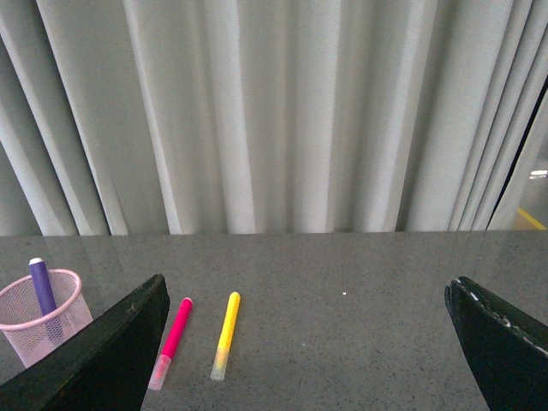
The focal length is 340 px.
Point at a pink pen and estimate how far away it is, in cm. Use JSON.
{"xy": [173, 338], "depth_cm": 42.3}
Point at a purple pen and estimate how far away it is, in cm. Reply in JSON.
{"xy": [39, 288], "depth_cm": 39.0}
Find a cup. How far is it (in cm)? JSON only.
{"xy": [34, 330], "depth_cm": 34.7}
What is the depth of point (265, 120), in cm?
58.3
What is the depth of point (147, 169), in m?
0.659
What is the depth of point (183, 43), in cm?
53.6
